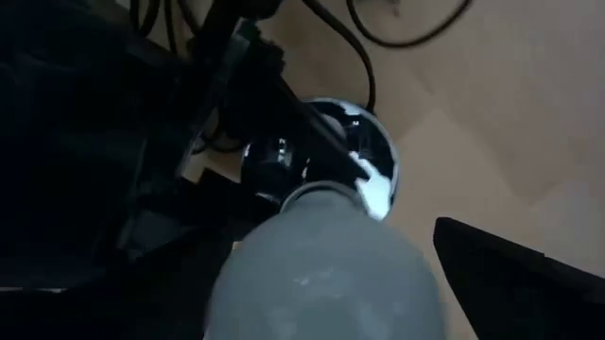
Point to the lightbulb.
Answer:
(321,269)

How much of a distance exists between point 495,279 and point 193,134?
0.11m

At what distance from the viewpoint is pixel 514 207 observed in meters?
0.21

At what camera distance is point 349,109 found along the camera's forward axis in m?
0.19

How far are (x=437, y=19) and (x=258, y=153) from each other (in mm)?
130

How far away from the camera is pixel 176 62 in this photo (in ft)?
0.35

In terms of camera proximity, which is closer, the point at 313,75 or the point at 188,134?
the point at 188,134

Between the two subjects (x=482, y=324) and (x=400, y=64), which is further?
(x=400, y=64)

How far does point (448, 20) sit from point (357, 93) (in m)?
0.07

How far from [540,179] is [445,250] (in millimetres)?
155

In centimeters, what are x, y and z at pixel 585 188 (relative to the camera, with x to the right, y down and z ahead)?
(18.9, 1.1, 20.4)

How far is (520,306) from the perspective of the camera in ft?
0.22

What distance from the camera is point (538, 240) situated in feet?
0.70

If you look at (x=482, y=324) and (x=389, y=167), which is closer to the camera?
(x=482, y=324)

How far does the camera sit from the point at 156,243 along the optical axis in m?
0.13

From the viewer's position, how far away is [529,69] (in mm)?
184

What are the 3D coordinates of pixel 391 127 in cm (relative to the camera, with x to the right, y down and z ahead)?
(5.6, -2.8, 19.5)

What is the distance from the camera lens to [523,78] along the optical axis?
0.19m
